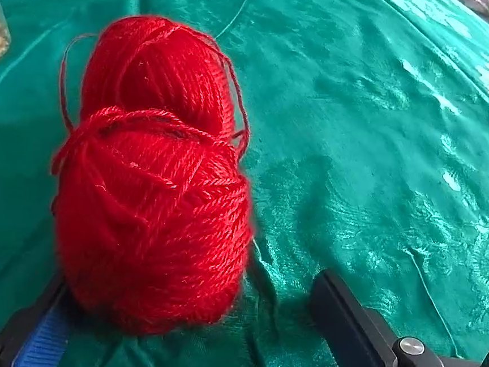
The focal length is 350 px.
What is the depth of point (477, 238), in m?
0.122
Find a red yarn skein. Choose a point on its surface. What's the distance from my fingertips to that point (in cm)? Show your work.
Where the fingertips would meet: at (197, 278), depth ≈ 12.9 cm
Red yarn skein: at (152, 196), depth ≈ 8.1 cm
Ahead = object depth − fingertip depth = 8.1 − 12.9 = -4.8 cm
Right of the fingertips ≈ -1.1 cm
Down from the fingertips ≈ -3.3 cm
Distance = √(ahead² + right² + down²) = √((-4.8)² + (-1.1)² + (-3.3)²) = 5.9 cm
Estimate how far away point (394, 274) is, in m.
0.115
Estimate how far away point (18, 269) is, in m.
0.120
